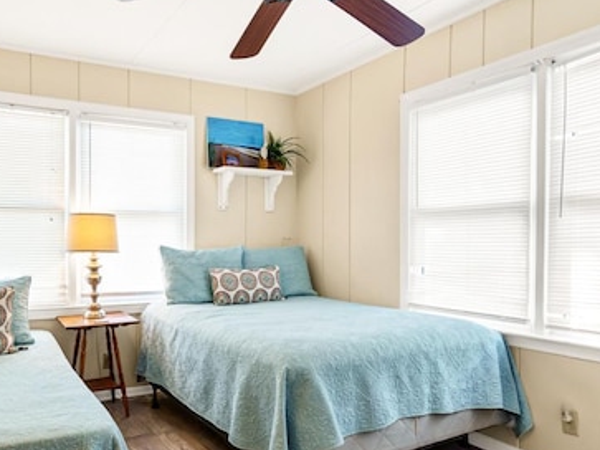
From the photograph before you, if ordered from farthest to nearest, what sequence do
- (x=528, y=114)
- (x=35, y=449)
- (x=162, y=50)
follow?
(x=162, y=50) > (x=528, y=114) > (x=35, y=449)

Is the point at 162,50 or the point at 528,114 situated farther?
the point at 162,50

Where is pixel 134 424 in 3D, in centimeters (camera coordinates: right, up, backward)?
(-108, -129, -298)

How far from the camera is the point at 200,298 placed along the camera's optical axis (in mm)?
3512

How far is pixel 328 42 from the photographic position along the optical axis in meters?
3.49

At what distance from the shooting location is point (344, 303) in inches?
142

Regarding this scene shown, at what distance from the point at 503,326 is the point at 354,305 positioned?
981 mm

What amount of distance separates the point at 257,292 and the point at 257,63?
1.75 m

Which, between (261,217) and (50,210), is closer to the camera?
(50,210)

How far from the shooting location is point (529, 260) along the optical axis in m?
2.82

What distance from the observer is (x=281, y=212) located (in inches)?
176

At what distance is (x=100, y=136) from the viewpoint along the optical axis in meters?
3.58

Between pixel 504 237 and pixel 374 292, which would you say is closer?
pixel 504 237

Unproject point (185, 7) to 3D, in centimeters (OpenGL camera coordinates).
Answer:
(-67, 125, -285)

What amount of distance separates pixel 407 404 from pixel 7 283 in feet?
7.81

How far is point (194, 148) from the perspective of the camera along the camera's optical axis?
3982mm

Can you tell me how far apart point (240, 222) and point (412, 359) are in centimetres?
222

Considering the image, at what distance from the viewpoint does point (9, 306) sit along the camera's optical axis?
253 cm

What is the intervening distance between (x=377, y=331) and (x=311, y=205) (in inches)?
79.8

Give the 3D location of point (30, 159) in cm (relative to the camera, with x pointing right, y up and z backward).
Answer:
(-192, 47, -330)

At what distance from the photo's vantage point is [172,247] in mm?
3809

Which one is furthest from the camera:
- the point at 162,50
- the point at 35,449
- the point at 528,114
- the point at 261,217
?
the point at 261,217

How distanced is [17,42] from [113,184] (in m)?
1.13
